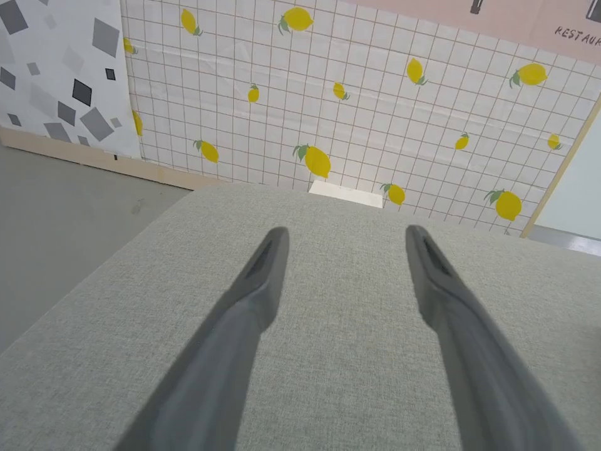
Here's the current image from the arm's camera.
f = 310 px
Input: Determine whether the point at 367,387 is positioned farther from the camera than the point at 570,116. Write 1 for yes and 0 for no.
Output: 0
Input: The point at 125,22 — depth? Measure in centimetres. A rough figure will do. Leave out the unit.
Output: 85
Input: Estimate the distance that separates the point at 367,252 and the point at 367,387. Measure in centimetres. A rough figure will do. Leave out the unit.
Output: 16
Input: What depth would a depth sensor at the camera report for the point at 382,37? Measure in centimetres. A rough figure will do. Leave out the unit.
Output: 73
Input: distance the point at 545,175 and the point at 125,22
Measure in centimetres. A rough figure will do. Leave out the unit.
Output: 125
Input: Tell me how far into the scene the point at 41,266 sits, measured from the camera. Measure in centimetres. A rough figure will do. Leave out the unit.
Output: 79
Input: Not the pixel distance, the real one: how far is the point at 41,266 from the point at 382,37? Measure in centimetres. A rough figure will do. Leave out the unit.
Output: 101
